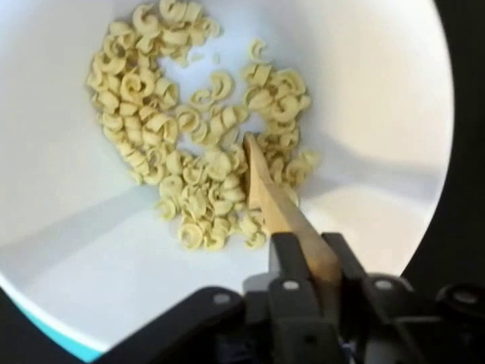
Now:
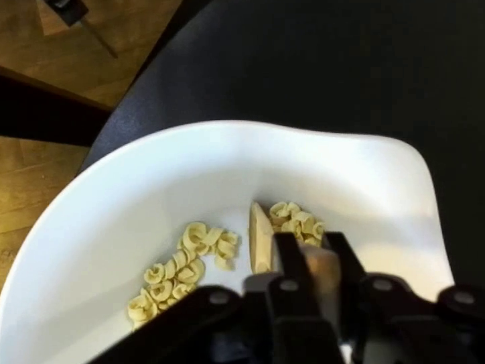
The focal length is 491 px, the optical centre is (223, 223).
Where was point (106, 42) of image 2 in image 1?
out of view
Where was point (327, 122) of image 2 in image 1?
out of view
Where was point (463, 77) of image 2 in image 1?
out of view
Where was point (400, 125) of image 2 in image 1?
out of view
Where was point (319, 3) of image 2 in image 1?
out of view
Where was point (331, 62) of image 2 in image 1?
out of view
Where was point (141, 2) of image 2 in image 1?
out of view
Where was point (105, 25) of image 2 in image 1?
out of view
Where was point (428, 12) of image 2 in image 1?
out of view
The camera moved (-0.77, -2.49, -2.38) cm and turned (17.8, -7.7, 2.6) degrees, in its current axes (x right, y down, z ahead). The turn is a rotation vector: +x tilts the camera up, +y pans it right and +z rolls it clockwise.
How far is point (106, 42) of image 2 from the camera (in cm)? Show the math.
Match in image 1: out of view, so can't triangulate
Estimated depth ≈ 124.0 cm
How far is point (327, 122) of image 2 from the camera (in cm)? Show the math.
Match in image 1: out of view, so can't triangulate
Estimated depth ≈ 43.3 cm
